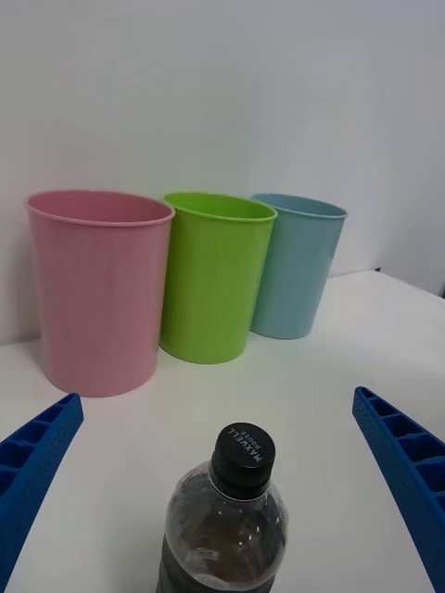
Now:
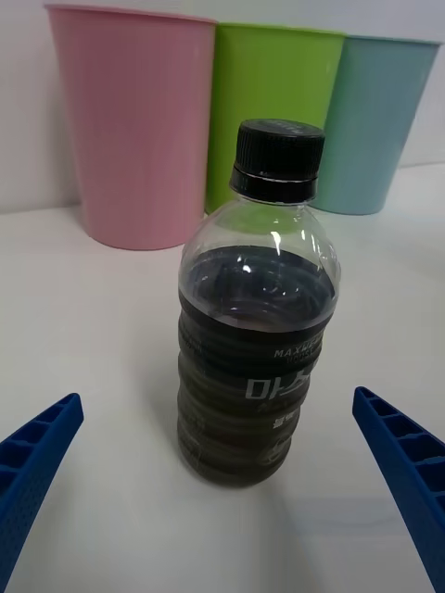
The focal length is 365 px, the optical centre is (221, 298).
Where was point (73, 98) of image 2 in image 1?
[46, 277]
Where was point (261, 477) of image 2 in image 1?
out of view
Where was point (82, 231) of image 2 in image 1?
[41, 373]
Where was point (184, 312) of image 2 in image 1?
[171, 561]
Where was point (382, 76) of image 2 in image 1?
[305, 239]
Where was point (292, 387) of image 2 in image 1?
out of view
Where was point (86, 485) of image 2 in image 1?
out of view
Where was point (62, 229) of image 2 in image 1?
[21, 371]
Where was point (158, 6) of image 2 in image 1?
[120, 178]
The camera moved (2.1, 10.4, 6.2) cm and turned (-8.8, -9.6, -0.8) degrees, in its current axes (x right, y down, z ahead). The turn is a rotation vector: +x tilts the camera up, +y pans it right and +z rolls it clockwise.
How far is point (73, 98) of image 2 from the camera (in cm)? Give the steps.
Match in image 1: (46, 277)
Lens distortion: small
Without the rotation = (46, 277) rotated by (8.8, 9.6, 0.8) degrees = (114, 221)
Shift in y = 221 - 98 = 123 px
Pixels from centre = 221 - 298 = -77 px
Depth = (focal length × move down - pixels from centre × move ahead) / shift = (365 × 10.4 - (-77) × 6.2) / 123 = (3796 - (-477.4)) / 123 = 4273.4 / 123 = 34.7 cm
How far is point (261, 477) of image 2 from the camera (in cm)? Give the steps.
Match in image 1: out of view, so can't triangulate
Estimated depth ≈ 19.9 cm
